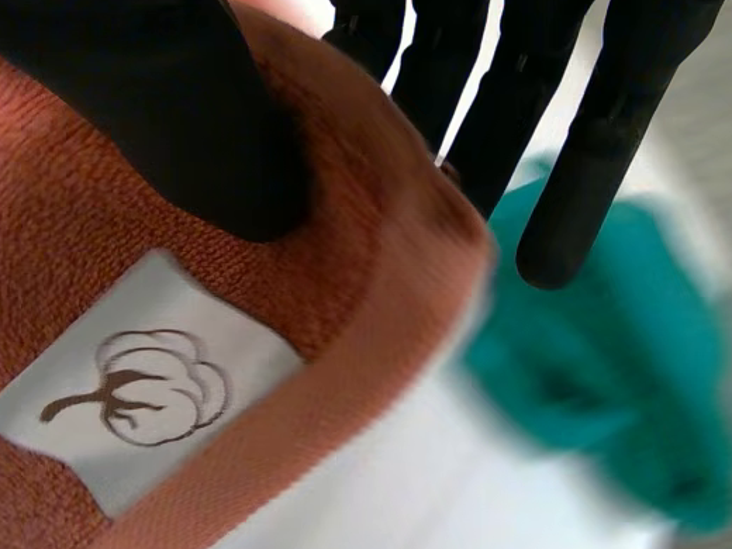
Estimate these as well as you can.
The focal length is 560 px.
What depth does the camera see the surface at x=665, y=187 at? Answer in a sentence.
The distance from the camera to the surface at x=665, y=187 comes out to 56.7 cm.
State how much farther from the camera the surface at x=703, y=183 is than the surface at x=635, y=206. Answer in a sentence.
Relative to the surface at x=635, y=206, the surface at x=703, y=183 is further back by 23.2 cm.
Tell me the distance between the camera and the surface at x=690, y=194. Answer in a sentence.
In camera coordinates, the surface at x=690, y=194 has a depth of 58.8 cm.
what depth is the surface at x=583, y=66 at
Answer in a sentence.
Relative to the camera, the surface at x=583, y=66 sits at a depth of 54.4 cm.
